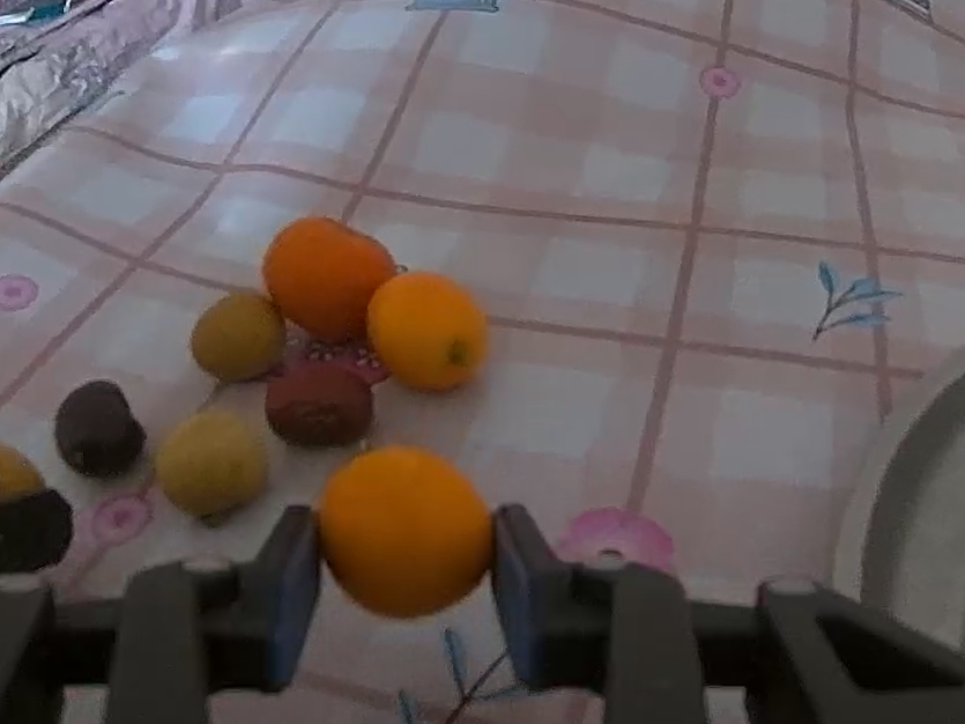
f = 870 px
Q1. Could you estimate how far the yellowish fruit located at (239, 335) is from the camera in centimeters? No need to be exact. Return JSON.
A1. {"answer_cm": 25}

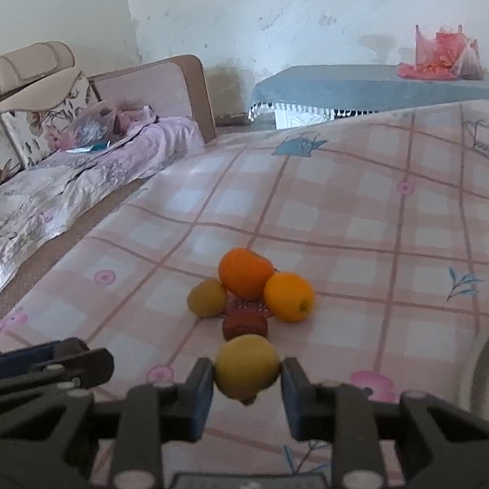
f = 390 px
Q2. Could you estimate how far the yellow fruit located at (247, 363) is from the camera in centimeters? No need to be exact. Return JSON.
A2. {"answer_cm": 12}

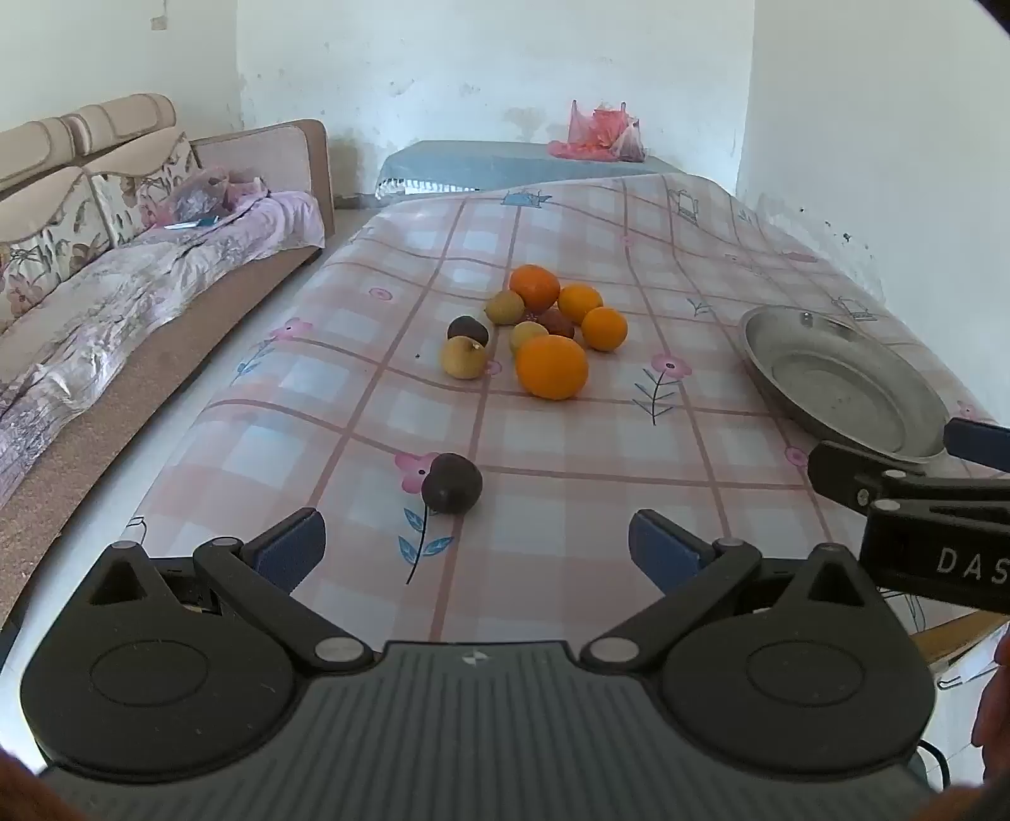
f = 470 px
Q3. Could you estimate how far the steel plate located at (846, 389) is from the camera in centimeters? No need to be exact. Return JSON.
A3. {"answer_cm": 26}

